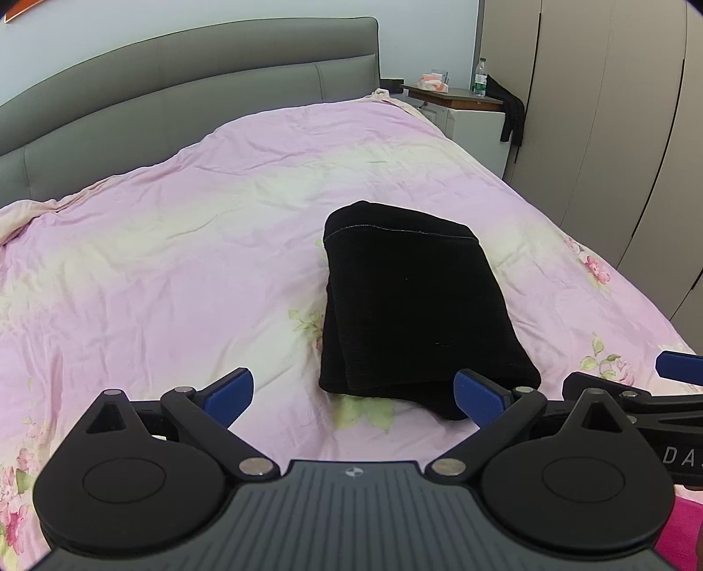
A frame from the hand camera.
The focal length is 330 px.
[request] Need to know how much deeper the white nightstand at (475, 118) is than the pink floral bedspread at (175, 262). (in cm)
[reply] 84.5
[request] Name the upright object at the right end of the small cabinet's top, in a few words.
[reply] a clear plastic bottle
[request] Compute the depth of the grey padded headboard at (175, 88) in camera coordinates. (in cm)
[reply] 86.8
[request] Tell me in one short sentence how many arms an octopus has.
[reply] An octopus has eight arms.
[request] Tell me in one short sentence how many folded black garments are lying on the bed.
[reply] There is one folded black garment on the bed.
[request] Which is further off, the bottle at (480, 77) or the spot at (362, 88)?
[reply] bottle at (480, 77)
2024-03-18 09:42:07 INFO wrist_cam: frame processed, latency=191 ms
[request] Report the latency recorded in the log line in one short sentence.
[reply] The recorded latency is 191 ms.
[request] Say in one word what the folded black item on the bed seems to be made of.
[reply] Fabric
